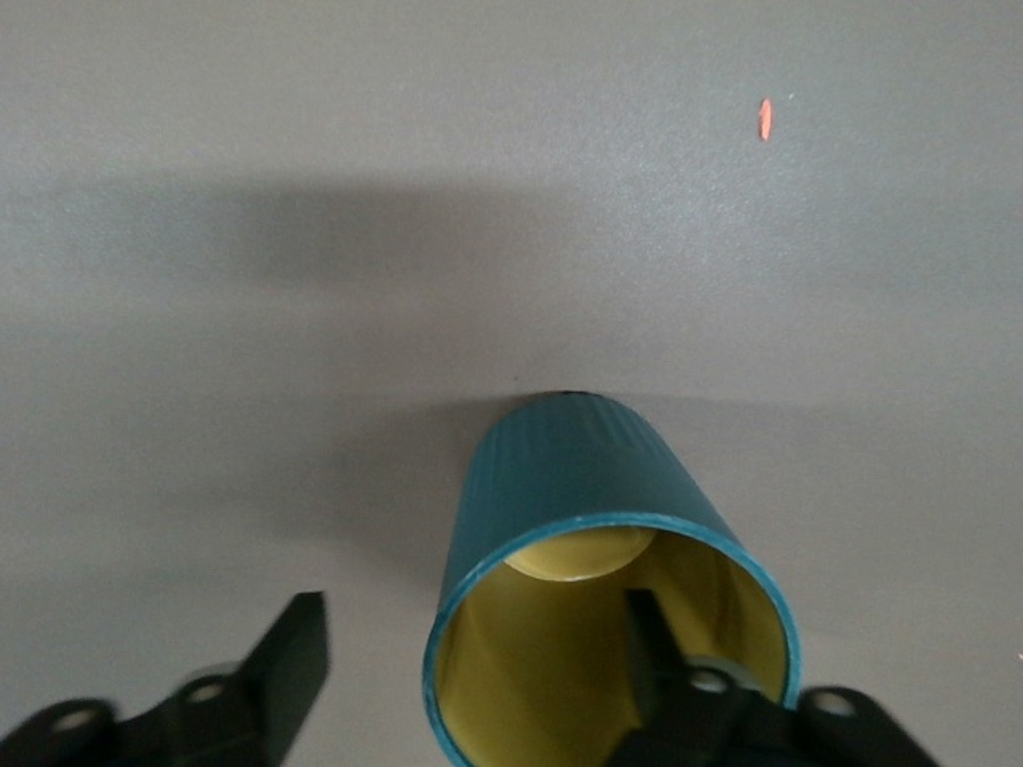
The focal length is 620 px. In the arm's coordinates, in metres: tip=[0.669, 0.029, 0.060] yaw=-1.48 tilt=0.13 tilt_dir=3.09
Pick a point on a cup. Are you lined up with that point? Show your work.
Cup: pixel (600, 577)
Where the gripper would land: (474, 611)
Gap right in the picture ≈ 0.041 m
Gap up in the picture ≈ -0.025 m (as if seen from straight overhead; perspective puts the point's pixel above the landing spot)
Picture right, in the arm's axes = (cos(yaw), sin(yaw)) = (cos(-1.48), sin(-1.48)) = (0.091, -0.996)
Picture up, in the arm's axes = (-sin(yaw), cos(yaw)) = (0.996, 0.091)
Move = gap right × picture right + gap up × picture up = 0.041 × (0.091, -0.996) + (-0.025) × (0.996, 0.091) = (-0.021, -0.043) m
Goal = tip + move = (0.669, 0.029) + (-0.021, -0.043) = (0.648, -0.014) m
Distance to move = √((-0.021)² + (-0.043)²) = 0.048 m
Lined up (within 0.02 m)? 0.048 ≥ 0.02, so no
